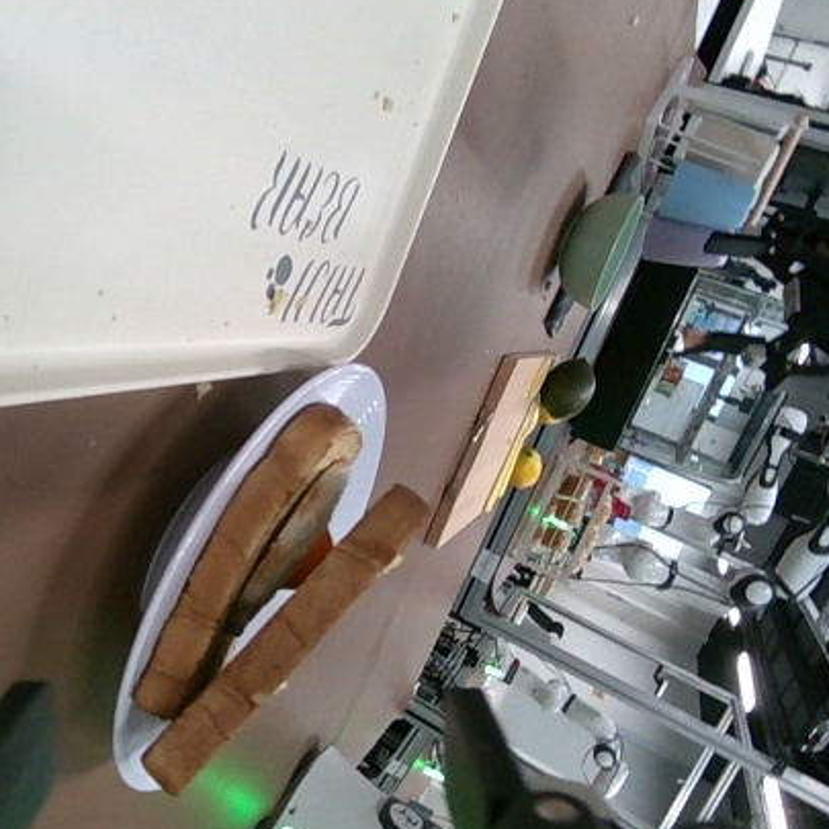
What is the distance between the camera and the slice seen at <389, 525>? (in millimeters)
294
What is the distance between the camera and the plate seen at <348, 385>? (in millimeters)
359
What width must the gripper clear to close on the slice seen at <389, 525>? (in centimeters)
1.7
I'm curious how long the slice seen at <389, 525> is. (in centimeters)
13.8
